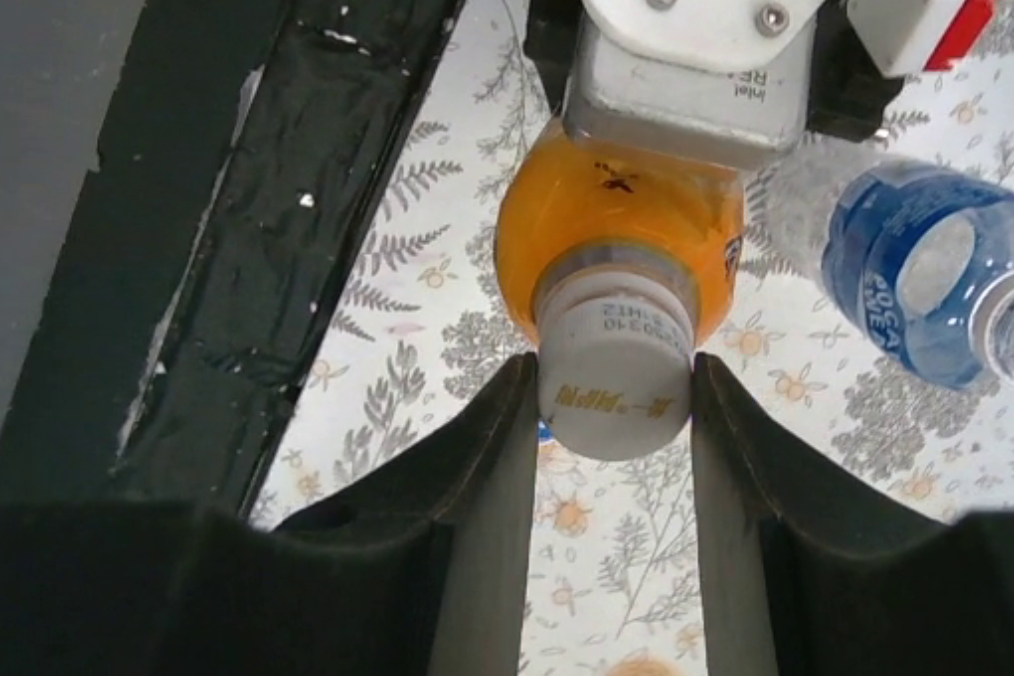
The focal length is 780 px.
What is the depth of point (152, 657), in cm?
3.0
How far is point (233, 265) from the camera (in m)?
0.38
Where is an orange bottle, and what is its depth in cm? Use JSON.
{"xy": [617, 241], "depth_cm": 16.2}
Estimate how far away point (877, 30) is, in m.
0.13
